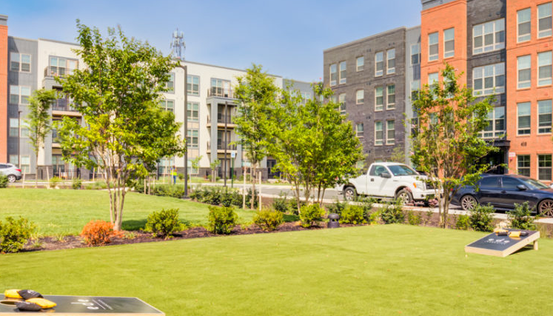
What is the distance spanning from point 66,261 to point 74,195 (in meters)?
20.0

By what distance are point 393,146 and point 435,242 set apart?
33.0m

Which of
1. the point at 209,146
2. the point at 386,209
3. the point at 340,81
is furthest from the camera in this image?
the point at 209,146

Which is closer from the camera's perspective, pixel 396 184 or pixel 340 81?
pixel 396 184

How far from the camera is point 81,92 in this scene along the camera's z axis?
1136 cm

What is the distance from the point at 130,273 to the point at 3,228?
3.88m

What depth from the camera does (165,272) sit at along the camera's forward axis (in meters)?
7.80

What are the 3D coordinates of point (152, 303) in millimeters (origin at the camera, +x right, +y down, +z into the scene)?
(-1573, 1846, 5956)

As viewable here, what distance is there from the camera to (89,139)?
1121cm

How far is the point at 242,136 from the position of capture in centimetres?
2034

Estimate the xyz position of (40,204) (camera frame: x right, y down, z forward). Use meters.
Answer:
(-10.25, 2.04, 20.61)

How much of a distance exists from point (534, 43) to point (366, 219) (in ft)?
81.0

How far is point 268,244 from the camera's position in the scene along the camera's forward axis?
36.3 feet

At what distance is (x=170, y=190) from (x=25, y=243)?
18.6 metres

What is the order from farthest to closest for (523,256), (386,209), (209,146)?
(209,146), (386,209), (523,256)

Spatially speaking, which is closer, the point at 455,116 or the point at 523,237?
the point at 523,237

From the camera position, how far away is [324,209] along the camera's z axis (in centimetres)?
1652

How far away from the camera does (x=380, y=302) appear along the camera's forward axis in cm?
600

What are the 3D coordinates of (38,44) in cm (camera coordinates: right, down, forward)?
(-2591, -1239, 5197)

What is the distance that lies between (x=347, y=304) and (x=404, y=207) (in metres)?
14.0

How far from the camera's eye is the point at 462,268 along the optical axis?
819 centimetres

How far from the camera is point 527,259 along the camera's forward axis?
9.07 m

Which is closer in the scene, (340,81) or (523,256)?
(523,256)
